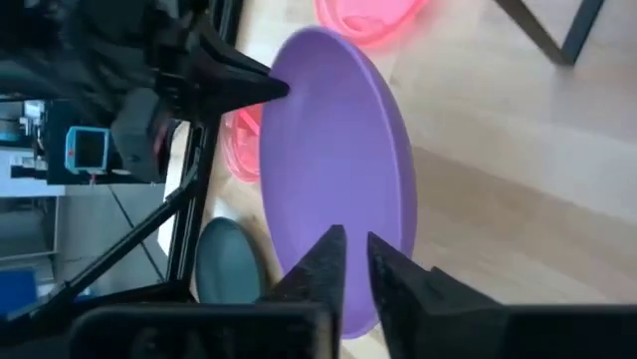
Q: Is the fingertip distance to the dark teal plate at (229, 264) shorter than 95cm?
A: Yes
